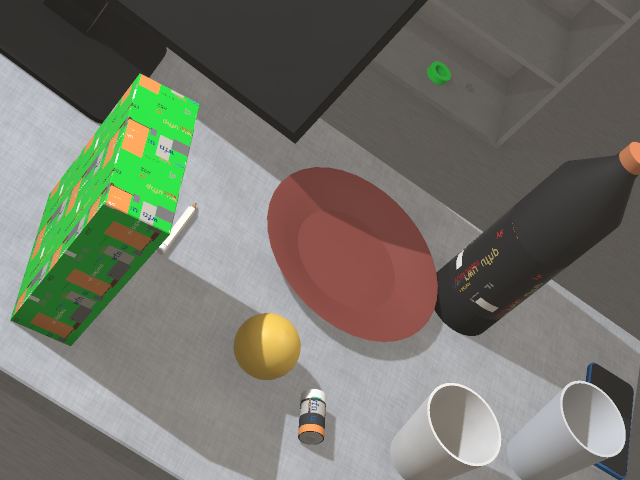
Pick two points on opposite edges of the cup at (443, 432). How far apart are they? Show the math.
True span: about 11.3 cm
Endpoints: (391, 453), (493, 413)
Span in pixels = sqrt((493 - 391)^2 + (453 - 413)^2) = 110 px
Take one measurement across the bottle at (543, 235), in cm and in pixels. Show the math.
True span: about 8.4 cm
Endpoints: (518, 203), (567, 265)
Span in pixels = sqrt((567 - 518)^2 + (265 - 203)^2) = 79 px
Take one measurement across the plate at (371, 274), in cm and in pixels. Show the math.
True span: about 22.3 cm
Endpoints: (284, 179), (420, 328)
Span in pixels = sqrt((420 - 284)^2 + (328 - 179)^2) = 202 px
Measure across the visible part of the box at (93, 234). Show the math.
True span: about 25.9 cm
Endpoints: (25, 326), (193, 101)
Span in pixels = sqrt((193 - 25)^2 + (326 - 101)^2) = 281 px
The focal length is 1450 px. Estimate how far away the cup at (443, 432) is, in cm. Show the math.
Depth = focal length * true span / span in pixels = 1450 * 11.3 / 110 = 149.0 cm
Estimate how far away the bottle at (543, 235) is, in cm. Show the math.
Depth = focal length * true span / span in pixels = 1450 * 8.4 / 79 = 154.2 cm
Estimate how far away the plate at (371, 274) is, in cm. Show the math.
Depth = focal length * true span / span in pixels = 1450 * 22.3 / 202 = 160.1 cm
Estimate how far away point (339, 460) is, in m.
1.460
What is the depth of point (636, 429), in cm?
306.4
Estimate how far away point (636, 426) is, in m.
3.069
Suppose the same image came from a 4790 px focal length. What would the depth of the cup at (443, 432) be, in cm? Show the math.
Depth = focal length * true span / span in pixels = 4790 * 11.3 / 110 = 492.1 cm
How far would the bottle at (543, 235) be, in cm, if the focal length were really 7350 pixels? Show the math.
Depth = focal length * true span / span in pixels = 7350 * 8.4 / 79 = 781.5 cm
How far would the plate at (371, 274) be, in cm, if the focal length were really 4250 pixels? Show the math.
Depth = focal length * true span / span in pixels = 4250 * 22.3 / 202 = 469.2 cm
